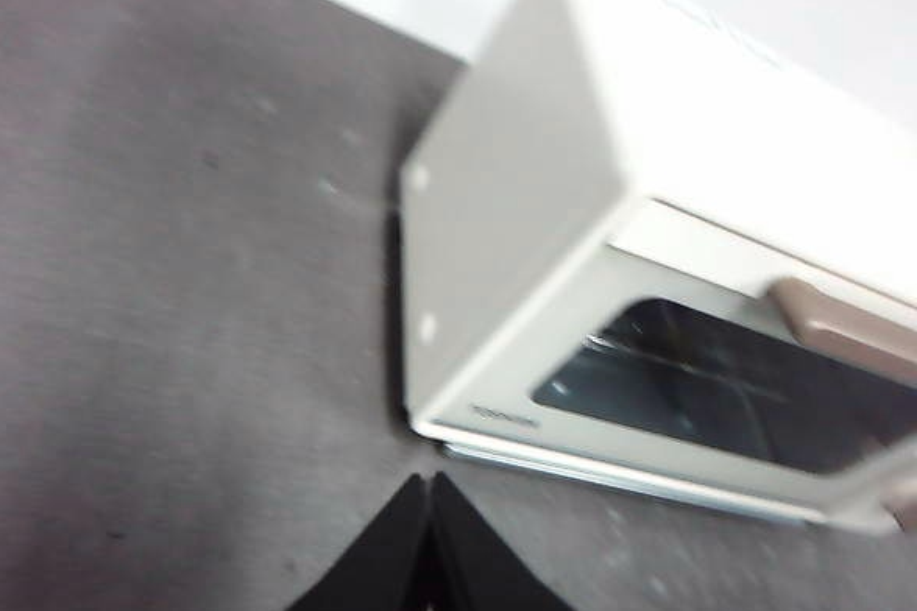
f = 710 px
> Is the tool tip left of the handle @ (828, 324)? True or false?
True
> How much further along its pointing direction must the tool tip go to reach the level of the handle @ (828, 324) in mm? Roughly is fine.
141 mm
